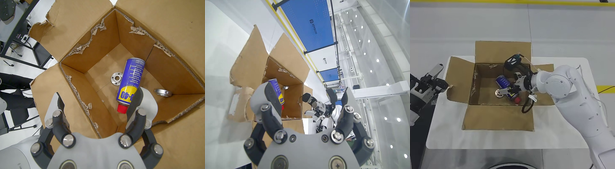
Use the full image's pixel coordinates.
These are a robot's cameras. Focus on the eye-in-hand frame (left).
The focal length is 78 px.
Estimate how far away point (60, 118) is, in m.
0.074
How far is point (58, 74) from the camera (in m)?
0.236
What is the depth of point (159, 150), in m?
0.062
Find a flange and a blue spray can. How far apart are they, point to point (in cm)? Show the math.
Flange: at (116, 78), depth ≈ 33.7 cm
Blue spray can: at (130, 80), depth ≈ 25.9 cm
Difference in the image plane ≈ 3.1 cm
Depth difference = 33.7 − 25.9 = 7.8 cm
Straight-line distance = √(difference in the image plane² + depth difference²) = √(3.1² + 7.8²) = 8.4 cm
